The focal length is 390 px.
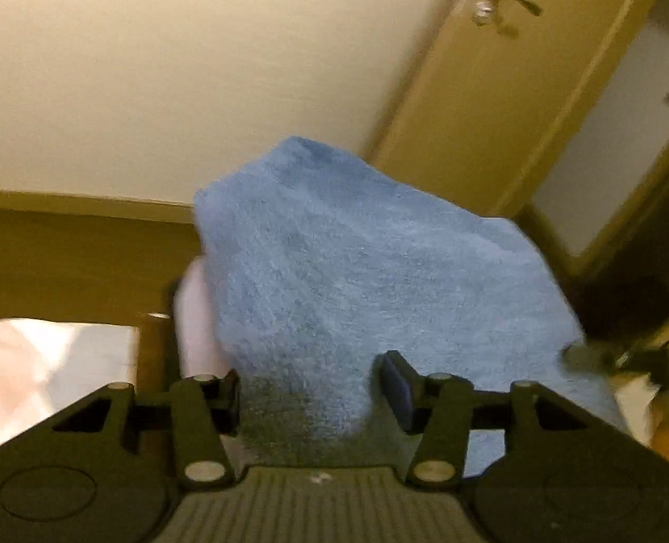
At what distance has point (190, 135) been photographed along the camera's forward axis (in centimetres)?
101.6

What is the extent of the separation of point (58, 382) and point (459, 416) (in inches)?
11.93

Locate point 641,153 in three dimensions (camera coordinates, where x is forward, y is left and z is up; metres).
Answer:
(1.276, -1.357, 0.513)

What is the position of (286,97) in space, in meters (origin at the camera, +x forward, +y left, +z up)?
(1.020, 0.133, 0.489)

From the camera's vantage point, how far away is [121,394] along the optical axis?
85 mm

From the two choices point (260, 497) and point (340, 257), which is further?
point (340, 257)

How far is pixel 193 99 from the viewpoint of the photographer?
0.931 meters

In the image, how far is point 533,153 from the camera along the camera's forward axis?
1184 millimetres

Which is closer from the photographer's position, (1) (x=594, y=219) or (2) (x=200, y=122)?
(2) (x=200, y=122)

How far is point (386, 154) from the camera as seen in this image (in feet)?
3.031

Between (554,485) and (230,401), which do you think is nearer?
(554,485)

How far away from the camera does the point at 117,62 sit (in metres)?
0.769

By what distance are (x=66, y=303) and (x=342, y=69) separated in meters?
1.023

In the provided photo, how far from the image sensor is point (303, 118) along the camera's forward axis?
1090 mm

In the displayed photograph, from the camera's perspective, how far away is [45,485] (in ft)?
0.154

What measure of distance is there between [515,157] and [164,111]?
3.556 feet

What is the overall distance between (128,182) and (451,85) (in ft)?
3.103

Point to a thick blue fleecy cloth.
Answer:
(355, 266)

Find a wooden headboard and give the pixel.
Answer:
(152, 357)
